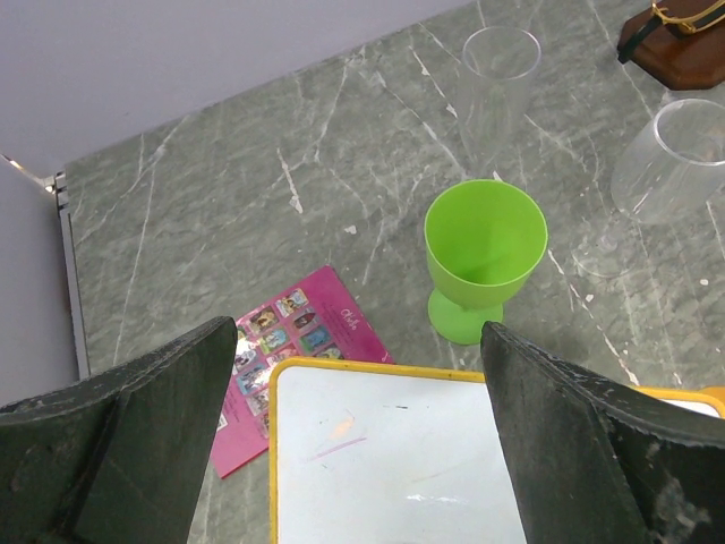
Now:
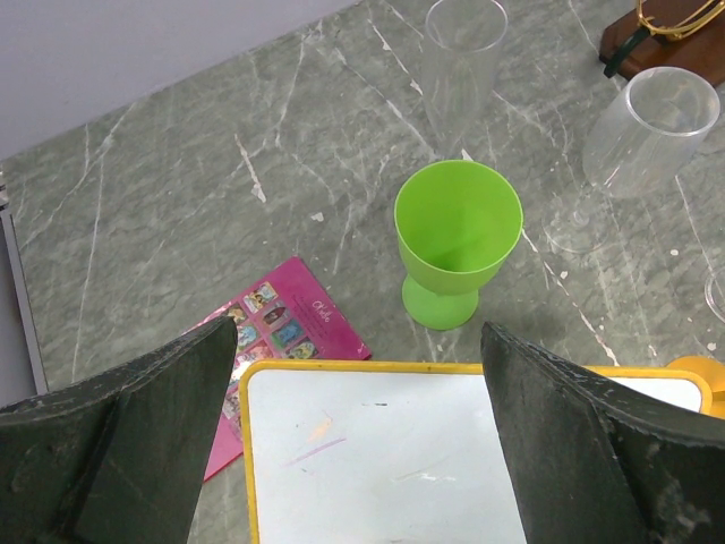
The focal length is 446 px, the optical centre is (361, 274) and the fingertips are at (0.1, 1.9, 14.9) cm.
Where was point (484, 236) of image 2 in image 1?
[510, 253]
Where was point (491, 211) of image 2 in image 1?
[517, 229]
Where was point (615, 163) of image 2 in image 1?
[644, 190]
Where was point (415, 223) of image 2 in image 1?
[443, 237]
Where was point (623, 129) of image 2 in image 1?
[652, 157]
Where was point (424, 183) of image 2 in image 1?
[453, 199]
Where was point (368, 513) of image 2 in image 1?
[383, 513]
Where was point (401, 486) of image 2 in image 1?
[417, 489]
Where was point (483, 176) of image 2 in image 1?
[511, 195]
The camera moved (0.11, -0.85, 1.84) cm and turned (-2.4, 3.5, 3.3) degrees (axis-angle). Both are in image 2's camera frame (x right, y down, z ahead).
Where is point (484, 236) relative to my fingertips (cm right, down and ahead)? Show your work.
Match in image 1: (510, 253)
Lens distortion: small
Without the rotation = (510, 253) rotated by (2.4, -3.5, -3.3) degrees = (479, 227)
Shift in y = 227 - 236 = -9 px, too small to triangulate
Depth by eye ≈ 34.7 cm
Right of the camera = (x - centre x) * depth / focal length = (484 - 361) * 34.7 / 446 = 9.6 cm
Down from the camera = (y - centre y) * depth / focal length = (236 - 274) * 34.7 / 446 = -3.0 cm
From the fingertips = (right, down, depth) - fingertips = (9.6, -3.0, 34.7) - (0.1, 1.9, 14.9) = (9.5, -4.9, 19.8) cm
Is that point where the fingertips would close? no
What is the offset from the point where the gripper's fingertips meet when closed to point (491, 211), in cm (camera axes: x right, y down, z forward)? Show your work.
Match in image 1: (517, 229)
Lens distortion: small
Without the rotation = (517, 229) rotated by (2.4, -3.5, -3.3) degrees = (484, 203)
Shift in y = 203 - 211 = -8 px, too small to triangulate
Depth by eye ≈ 32.4 cm
Right of the camera = (x - centre x) * depth / focal length = (491 - 361) * 32.4 / 446 = 9.4 cm
Down from the camera = (y - centre y) * depth / focal length = (211 - 274) * 32.4 / 446 = -4.6 cm
From the fingertips = (right, down, depth) - fingertips = (9.4, -4.6, 32.4) - (0.1, 1.9, 14.9) = (9.3, -6.5, 17.5) cm
Is that point where the fingertips would close? no
